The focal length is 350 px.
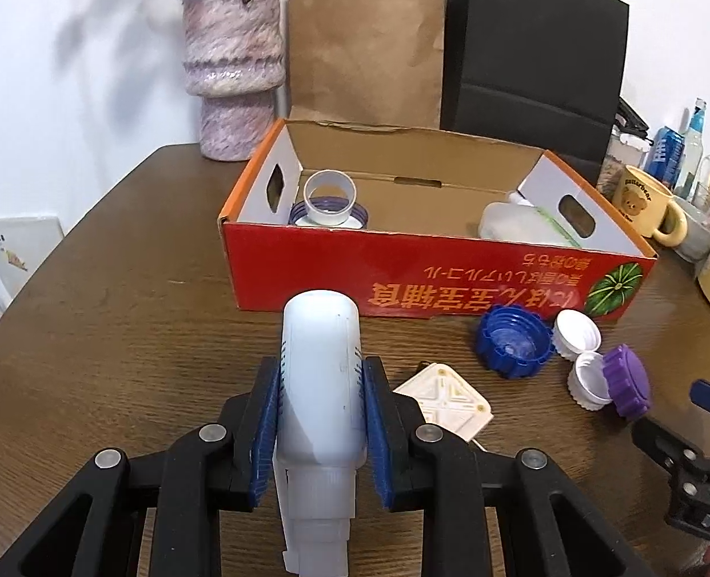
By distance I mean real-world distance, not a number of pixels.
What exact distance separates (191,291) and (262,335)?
2.71 inches

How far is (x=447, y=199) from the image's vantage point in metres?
0.376

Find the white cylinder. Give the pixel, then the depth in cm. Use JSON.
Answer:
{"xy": [320, 393], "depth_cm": 10.0}

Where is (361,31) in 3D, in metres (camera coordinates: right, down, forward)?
(0.016, -0.314, 0.350)

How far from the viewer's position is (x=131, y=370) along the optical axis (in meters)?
0.178

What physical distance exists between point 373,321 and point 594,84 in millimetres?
439

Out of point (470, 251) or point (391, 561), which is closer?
point (391, 561)

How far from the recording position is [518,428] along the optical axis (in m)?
0.176

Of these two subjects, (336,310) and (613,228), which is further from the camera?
(613,228)

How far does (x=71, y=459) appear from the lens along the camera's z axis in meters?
0.126

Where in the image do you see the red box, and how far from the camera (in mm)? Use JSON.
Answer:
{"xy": [437, 278], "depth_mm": 207}

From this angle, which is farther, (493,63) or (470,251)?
(493,63)

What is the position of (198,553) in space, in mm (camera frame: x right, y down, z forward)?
(-23, 42, 40)

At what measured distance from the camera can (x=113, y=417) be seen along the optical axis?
0.502ft

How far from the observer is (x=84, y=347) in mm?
183

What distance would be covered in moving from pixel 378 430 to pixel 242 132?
410mm

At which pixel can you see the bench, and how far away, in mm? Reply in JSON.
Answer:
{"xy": [106, 324], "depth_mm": 201}

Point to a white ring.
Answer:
[330,191]

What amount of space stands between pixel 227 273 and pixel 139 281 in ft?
0.238

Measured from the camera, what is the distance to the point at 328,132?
35.6cm

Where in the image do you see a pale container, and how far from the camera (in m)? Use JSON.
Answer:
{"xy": [511, 221], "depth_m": 0.276}

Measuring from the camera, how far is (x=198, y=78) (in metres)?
0.325
